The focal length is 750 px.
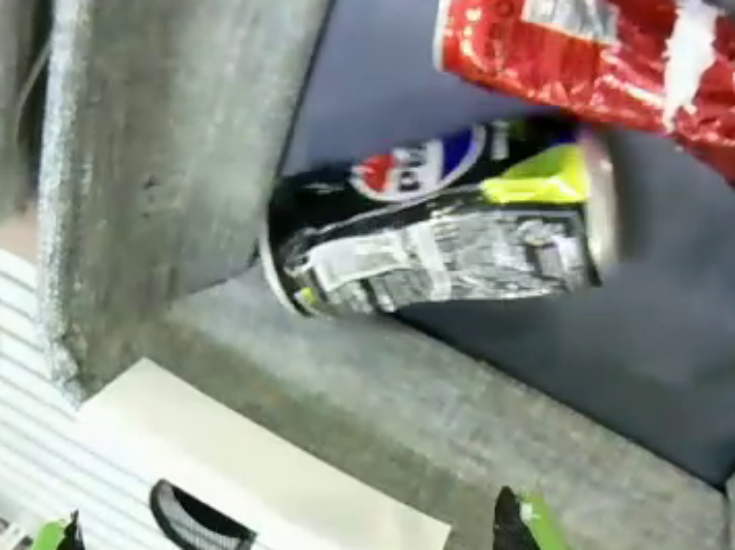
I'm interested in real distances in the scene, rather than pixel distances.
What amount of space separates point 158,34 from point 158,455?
0.453ft

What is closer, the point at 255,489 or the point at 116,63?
the point at 116,63

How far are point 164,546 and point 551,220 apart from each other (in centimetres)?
58.5

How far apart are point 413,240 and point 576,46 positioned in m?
0.081

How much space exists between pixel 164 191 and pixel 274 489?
0.113m

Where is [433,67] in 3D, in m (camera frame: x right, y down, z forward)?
(0.024, -0.071, 0.253)

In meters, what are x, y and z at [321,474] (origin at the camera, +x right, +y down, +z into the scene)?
(-0.015, 0.070, 0.259)

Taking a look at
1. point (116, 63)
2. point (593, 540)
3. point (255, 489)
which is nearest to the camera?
point (116, 63)

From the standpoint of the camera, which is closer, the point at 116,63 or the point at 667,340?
the point at 116,63

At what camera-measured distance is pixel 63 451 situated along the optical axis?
64.8 centimetres

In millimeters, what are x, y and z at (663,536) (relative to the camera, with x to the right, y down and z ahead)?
(122, 101, 277)

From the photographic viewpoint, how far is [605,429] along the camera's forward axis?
290mm

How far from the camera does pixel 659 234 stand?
0.252 m

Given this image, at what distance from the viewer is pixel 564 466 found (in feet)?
0.933

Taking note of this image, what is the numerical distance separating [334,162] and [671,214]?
0.123 metres

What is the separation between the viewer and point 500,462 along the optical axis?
284 mm

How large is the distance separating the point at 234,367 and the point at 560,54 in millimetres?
172

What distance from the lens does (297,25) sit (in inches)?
9.70

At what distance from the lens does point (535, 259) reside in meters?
0.225

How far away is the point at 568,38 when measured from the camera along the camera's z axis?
0.190 m

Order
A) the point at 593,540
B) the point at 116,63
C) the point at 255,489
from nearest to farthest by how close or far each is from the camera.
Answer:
the point at 116,63 → the point at 255,489 → the point at 593,540

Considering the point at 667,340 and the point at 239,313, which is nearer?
the point at 667,340

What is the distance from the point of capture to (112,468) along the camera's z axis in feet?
2.086
